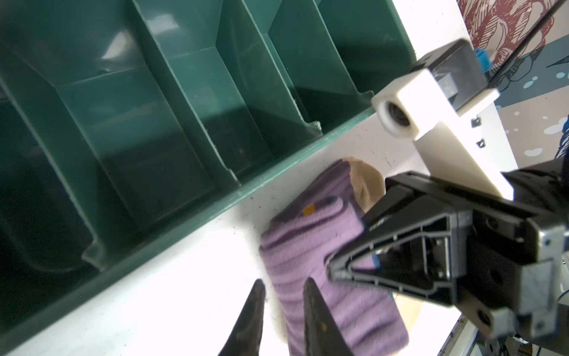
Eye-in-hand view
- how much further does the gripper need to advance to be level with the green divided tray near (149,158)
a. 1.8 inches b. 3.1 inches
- b
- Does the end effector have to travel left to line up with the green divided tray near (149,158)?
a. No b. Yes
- b
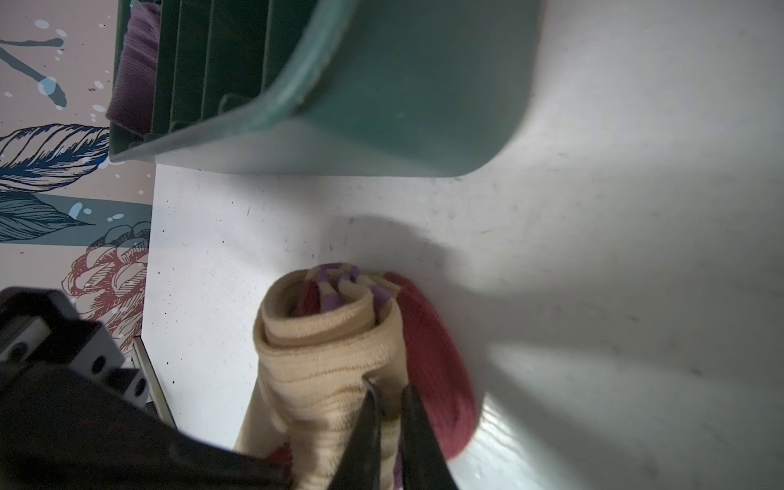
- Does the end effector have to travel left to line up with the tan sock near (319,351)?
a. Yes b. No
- a
